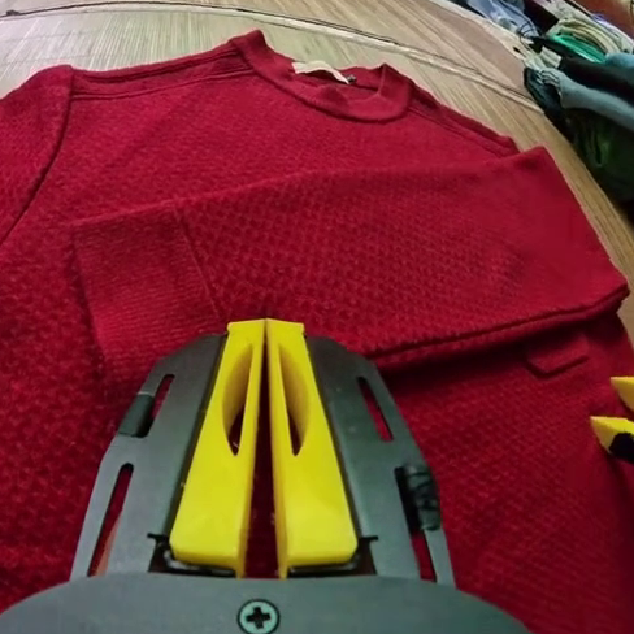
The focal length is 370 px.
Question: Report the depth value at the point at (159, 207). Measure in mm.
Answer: Roughly 189 mm.

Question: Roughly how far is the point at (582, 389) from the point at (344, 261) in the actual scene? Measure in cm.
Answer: About 22.9 cm, straight-line.

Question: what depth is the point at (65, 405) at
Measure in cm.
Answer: The depth is 13.2 cm.

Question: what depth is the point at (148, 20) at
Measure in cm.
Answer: Its depth is about 32.3 cm.

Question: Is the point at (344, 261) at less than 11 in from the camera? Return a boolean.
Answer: True

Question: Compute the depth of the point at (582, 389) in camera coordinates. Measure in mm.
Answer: Somewhere near 264 mm.

